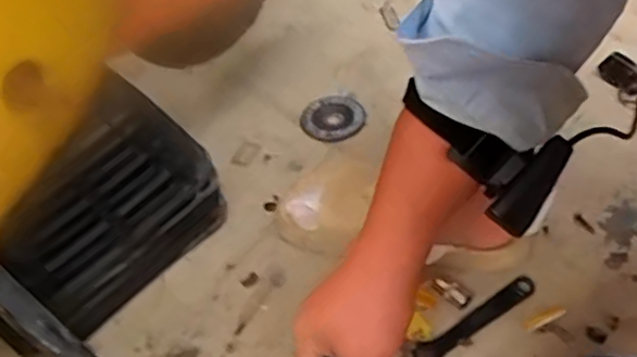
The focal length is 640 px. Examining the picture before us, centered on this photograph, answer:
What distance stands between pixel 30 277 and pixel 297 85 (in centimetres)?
50.6

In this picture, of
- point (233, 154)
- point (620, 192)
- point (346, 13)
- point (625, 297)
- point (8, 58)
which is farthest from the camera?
point (346, 13)

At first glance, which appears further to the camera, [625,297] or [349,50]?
[349,50]

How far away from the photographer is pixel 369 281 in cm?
41.8

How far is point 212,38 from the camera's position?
3.176 ft

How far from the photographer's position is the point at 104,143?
1.999 ft

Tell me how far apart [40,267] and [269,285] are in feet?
0.739

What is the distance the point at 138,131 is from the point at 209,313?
0.204 metres

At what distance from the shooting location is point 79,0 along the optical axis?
0.562m

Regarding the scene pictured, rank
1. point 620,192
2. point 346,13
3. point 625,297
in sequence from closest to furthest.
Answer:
point 625,297
point 620,192
point 346,13

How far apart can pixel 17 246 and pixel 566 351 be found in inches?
20.49

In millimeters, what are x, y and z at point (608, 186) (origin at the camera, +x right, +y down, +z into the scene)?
(363, 10, 769)

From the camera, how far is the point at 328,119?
2.954ft

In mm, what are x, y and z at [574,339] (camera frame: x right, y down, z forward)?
(264, 166, 629)

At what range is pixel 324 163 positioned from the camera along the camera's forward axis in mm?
825

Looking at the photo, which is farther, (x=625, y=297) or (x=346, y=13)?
(x=346, y=13)

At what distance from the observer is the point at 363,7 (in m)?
1.134

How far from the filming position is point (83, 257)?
0.626 meters

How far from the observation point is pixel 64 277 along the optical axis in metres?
0.617

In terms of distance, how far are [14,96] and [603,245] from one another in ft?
1.996

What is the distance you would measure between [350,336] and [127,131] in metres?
0.323

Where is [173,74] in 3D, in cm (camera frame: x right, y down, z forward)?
(-19.6, -14.2, 92.1)

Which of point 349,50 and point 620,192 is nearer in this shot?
point 620,192
